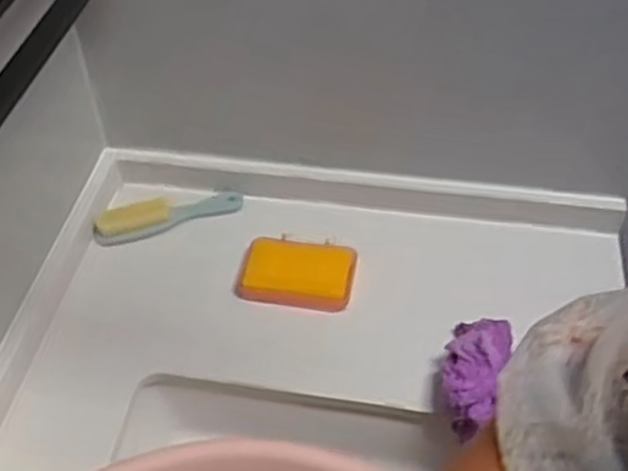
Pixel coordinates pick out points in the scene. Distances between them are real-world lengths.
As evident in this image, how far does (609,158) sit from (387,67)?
0.245 metres

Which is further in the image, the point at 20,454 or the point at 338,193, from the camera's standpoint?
the point at 338,193

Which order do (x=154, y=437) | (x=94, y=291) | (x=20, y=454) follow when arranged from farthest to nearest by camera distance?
(x=94, y=291) → (x=154, y=437) → (x=20, y=454)

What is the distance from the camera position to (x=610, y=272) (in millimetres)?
852

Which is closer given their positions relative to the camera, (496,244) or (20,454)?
(20,454)

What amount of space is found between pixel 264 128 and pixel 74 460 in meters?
0.420

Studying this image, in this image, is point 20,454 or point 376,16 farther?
point 376,16

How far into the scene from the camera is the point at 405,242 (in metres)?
0.888

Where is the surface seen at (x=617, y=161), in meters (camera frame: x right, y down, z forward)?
(0.304, -0.074, 0.791)

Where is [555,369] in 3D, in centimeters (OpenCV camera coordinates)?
(13.4, 7.4, 43.7)

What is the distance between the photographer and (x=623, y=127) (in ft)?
2.529

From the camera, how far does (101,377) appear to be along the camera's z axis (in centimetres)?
77.7

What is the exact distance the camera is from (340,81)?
853 mm

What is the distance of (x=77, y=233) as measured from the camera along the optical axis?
0.841 metres

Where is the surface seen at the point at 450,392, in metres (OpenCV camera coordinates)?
(0.116, 0.133, 0.666)

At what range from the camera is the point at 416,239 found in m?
0.885

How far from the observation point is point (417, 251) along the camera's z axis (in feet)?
2.934

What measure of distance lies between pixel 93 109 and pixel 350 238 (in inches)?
12.73

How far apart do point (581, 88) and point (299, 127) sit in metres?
0.317

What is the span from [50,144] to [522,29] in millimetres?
512

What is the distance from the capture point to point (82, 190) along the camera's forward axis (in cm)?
90.7

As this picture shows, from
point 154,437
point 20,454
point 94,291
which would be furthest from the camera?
point 94,291

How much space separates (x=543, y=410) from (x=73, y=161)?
63.7 cm
